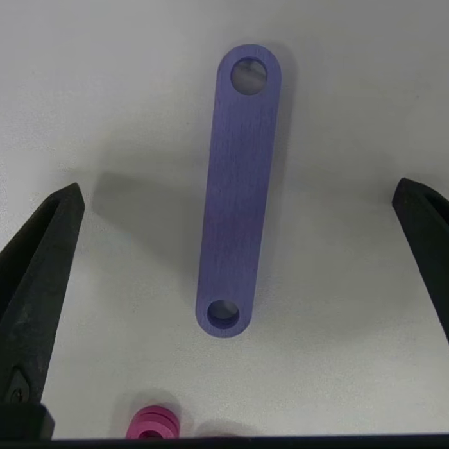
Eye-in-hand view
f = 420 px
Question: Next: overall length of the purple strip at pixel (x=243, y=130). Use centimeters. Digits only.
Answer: 8.8

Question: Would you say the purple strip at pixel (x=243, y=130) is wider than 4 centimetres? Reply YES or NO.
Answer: NO.

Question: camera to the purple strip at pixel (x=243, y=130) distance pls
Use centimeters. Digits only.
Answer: 11.7

